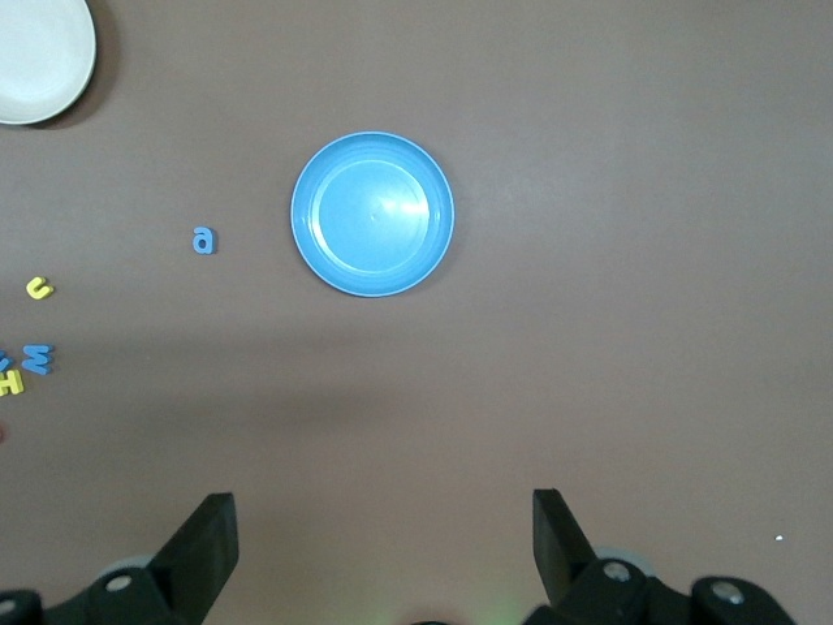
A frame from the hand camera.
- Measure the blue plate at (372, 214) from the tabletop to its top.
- Approximately 2.0cm
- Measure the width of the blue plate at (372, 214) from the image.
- Approximately 19.6cm
